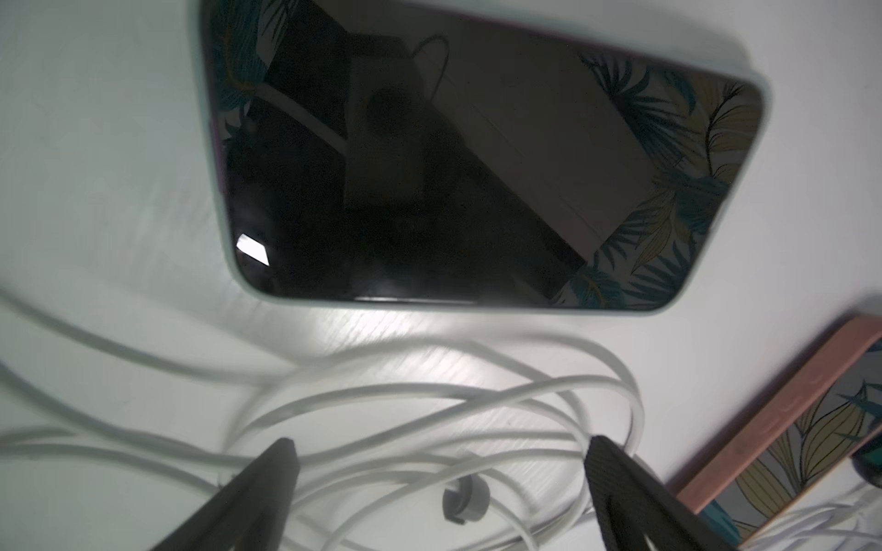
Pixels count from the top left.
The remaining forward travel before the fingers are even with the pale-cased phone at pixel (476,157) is 3 centimetres.
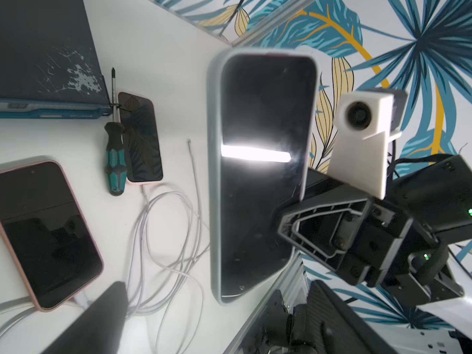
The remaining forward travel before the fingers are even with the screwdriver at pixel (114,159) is 22 centimetres.
